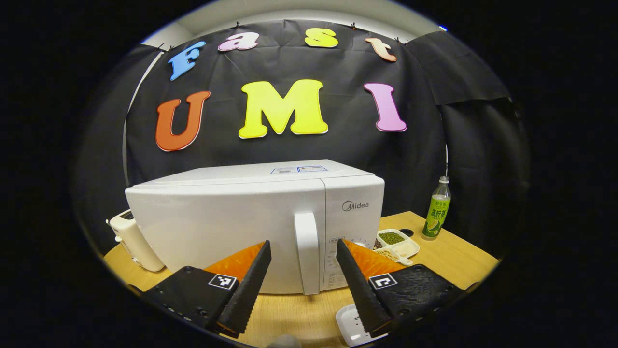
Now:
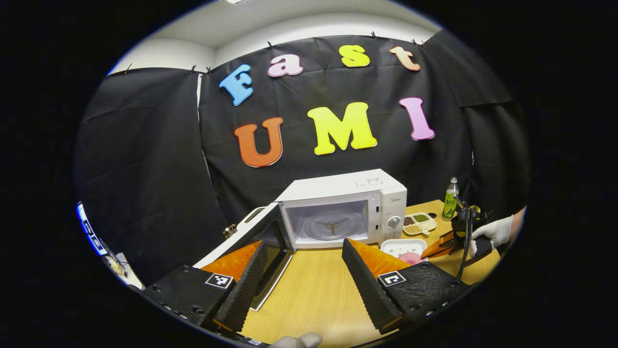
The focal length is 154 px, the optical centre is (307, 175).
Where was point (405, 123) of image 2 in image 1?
[369, 109]
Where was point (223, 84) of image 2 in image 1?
[172, 60]
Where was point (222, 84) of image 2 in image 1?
[171, 60]
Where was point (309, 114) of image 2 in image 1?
[243, 88]
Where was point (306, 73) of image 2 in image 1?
[258, 49]
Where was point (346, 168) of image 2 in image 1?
[282, 158]
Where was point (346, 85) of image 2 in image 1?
[300, 62]
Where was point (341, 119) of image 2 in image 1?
[283, 95]
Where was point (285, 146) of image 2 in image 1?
[204, 125]
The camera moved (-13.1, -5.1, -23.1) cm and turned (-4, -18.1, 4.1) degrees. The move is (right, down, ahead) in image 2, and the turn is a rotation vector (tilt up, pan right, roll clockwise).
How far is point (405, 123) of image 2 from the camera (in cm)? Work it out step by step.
Same point in image 1: (369, 109)
Lens distortion: too large to triangulate
Depth by eye ≈ 65.3 cm
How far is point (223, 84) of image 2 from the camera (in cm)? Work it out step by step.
Same point in image 1: (172, 60)
Lens distortion: too large to triangulate
Depth by eye ≈ 73.5 cm
